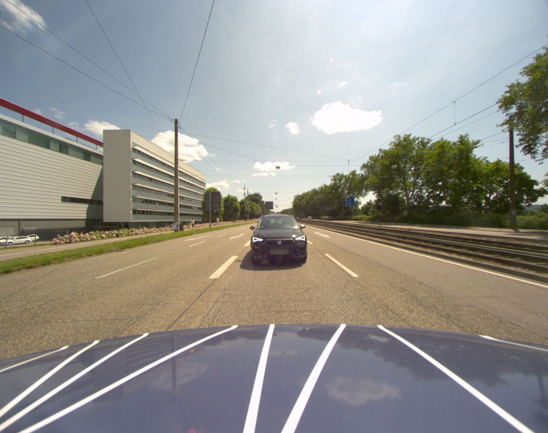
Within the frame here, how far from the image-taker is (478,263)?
23.4 ft

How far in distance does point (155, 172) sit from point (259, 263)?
241ft

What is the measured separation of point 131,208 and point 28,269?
189 feet

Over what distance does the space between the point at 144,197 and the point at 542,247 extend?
230 ft

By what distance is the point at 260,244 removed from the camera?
20.6ft

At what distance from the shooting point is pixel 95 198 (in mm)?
64307

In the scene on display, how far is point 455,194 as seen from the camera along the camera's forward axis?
2968 cm

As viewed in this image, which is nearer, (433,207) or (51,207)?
(433,207)

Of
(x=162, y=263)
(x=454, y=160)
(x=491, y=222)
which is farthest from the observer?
(x=454, y=160)

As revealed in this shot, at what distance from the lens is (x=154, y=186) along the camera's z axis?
2625 inches

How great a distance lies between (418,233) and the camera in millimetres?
18052

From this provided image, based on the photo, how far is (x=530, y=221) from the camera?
20867 millimetres

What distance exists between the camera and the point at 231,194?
5819cm

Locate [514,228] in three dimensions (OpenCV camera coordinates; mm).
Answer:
(24993, 1261, 21942)

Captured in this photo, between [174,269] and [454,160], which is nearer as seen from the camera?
[174,269]

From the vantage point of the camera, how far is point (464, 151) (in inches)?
1100

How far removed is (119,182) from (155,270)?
2472 inches

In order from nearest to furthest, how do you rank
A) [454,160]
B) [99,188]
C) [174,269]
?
1. [174,269]
2. [454,160]
3. [99,188]

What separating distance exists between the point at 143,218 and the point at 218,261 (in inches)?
2509

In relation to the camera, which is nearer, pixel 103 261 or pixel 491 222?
pixel 103 261

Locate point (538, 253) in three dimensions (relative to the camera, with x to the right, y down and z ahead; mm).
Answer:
(11402, 1610, 9093)

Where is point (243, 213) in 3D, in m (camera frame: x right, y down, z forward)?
(-9.96, -0.97, 68.36)

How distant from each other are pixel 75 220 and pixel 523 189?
94.7 m
